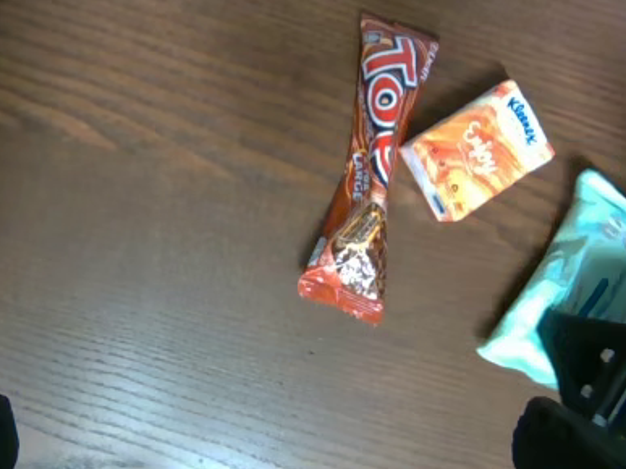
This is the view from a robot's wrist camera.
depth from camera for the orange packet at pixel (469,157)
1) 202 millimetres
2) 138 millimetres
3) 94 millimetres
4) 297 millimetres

4

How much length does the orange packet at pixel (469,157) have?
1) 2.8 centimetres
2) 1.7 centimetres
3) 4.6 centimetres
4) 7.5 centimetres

4

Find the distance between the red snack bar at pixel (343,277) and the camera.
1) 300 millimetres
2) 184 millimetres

1

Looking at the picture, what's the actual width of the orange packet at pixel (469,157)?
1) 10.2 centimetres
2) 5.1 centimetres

2

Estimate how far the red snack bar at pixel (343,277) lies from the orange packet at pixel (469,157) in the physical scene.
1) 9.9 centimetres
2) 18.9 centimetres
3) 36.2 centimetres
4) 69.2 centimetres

1

